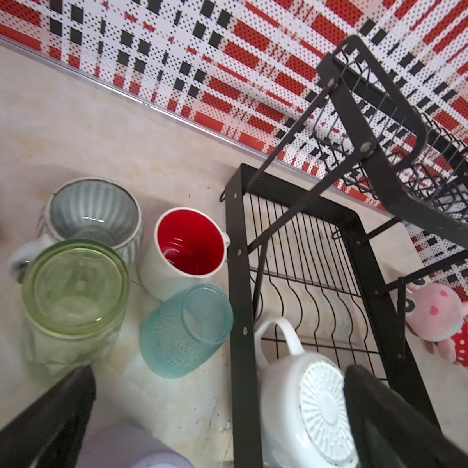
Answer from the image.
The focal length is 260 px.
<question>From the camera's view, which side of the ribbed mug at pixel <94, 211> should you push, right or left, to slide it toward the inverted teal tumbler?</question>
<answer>left</answer>
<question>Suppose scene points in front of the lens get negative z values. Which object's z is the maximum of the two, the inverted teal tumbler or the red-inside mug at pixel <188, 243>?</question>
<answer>the inverted teal tumbler</answer>
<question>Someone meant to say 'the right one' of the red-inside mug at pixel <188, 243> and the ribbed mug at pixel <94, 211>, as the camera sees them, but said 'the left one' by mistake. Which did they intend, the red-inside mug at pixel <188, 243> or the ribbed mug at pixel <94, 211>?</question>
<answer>the red-inside mug</answer>
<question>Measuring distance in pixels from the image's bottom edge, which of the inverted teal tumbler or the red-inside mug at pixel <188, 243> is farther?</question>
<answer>the red-inside mug</answer>
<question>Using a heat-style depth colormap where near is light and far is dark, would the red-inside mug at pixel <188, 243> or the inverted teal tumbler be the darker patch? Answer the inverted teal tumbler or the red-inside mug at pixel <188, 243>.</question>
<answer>the red-inside mug</answer>
